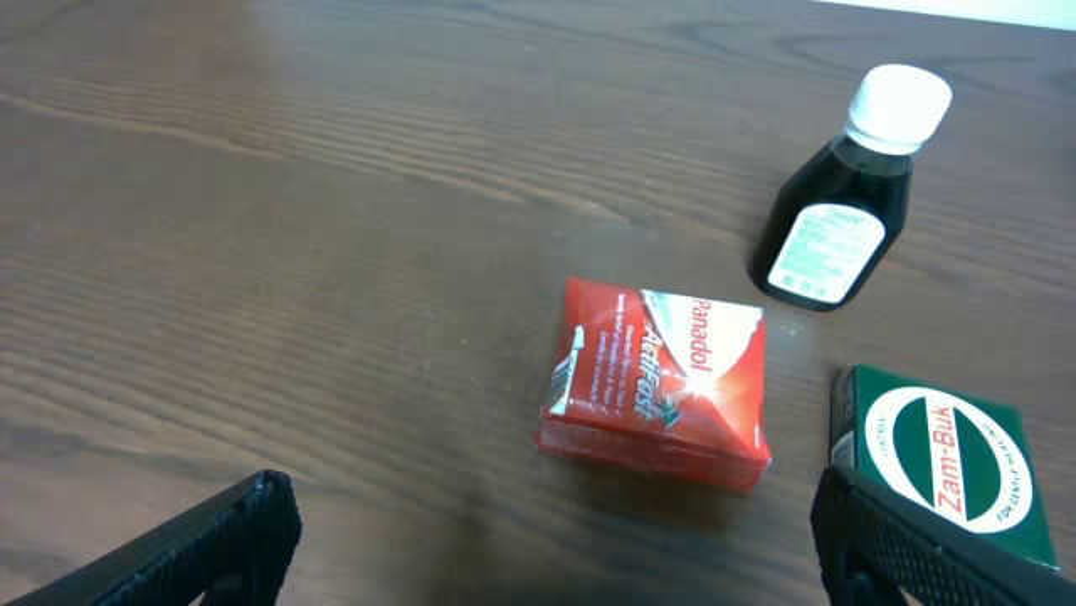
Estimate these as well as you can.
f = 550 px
Would the white cap at pixel (901, 100) survive a crop that discards the left half of the image? Yes
Which would you need a bigger bag to carry, the squat red cardboard box at pixel (651, 409) or the white cap at pixel (901, 100)? The squat red cardboard box
Which side of the frame should the arm head for if it wants to avoid the dark bottle at pixel (834, 224): right or left? Left
Along a one-metre shelf, which could you line up more of, end to end: the squat red cardboard box at pixel (651, 409) or the white cap at pixel (901, 100)? The white cap
